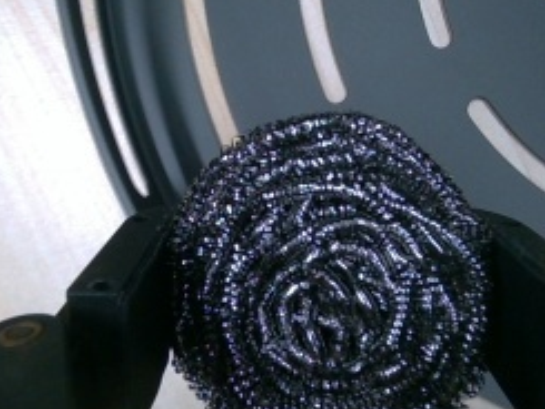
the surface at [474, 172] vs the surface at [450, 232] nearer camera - the surface at [450, 232]
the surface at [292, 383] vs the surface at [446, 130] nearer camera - the surface at [292, 383]
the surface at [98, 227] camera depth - 17.3 cm
